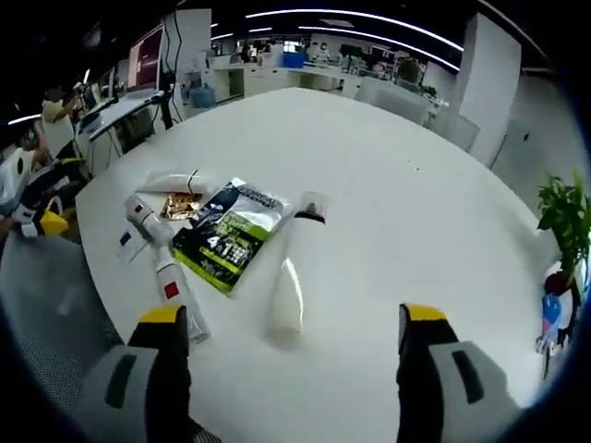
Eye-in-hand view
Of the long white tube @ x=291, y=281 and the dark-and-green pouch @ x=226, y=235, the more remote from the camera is the dark-and-green pouch.
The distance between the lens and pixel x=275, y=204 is two hundred seventy-six millimetres.
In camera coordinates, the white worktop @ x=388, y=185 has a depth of three hundred thirty-eight millimetres.
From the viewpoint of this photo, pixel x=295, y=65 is two thousand one hundred sixteen millimetres away.
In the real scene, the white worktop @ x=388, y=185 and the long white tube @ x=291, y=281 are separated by two hundred eighty-one millimetres, point to point.
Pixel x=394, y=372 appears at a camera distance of one hundred thirty-five millimetres.
